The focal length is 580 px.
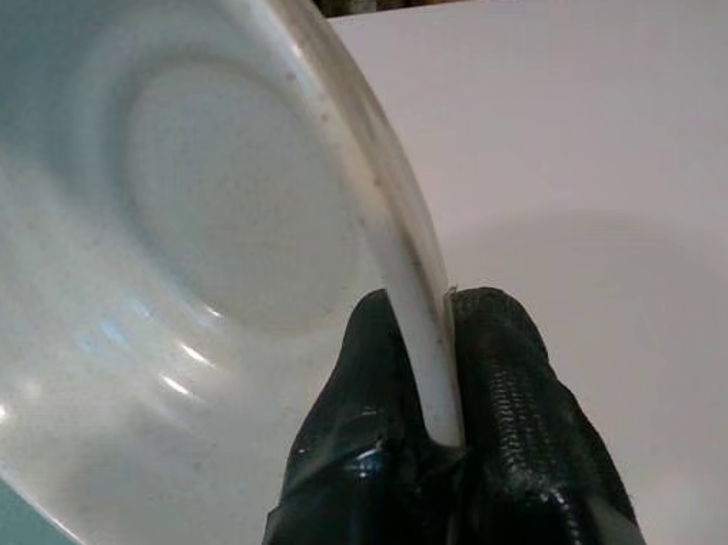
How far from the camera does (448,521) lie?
2.55 inches

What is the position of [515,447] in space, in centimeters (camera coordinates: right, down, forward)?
(1.6, 1.8, 6.0)

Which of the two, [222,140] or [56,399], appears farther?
[56,399]

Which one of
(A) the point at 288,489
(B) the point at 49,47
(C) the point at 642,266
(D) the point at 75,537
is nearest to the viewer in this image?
(A) the point at 288,489

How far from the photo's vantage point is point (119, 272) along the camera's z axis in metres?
0.16

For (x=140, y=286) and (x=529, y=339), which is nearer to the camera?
(x=529, y=339)

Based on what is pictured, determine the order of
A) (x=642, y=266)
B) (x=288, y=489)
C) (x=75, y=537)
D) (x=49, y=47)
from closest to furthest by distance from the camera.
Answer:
(x=288, y=489), (x=49, y=47), (x=75, y=537), (x=642, y=266)

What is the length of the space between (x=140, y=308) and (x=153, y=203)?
35 millimetres

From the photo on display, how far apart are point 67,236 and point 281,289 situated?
0.208 ft

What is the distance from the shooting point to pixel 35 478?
0.17 meters

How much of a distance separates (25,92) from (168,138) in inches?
1.31

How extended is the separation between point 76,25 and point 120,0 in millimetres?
15

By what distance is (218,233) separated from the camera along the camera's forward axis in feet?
0.46

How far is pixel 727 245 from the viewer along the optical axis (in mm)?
279

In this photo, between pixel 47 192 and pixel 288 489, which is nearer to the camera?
pixel 288 489

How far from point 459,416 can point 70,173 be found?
0.12m

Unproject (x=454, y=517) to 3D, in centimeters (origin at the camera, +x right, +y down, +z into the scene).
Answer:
(1.0, 2.8, 6.5)

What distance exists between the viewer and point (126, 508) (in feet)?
0.54

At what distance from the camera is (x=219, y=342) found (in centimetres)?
16.4

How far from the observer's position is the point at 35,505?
166 millimetres

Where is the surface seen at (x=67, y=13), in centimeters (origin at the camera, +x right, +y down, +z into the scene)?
(-5.5, -4.8, 10.9)

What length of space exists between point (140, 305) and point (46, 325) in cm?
2.8

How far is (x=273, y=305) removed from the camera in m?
0.14
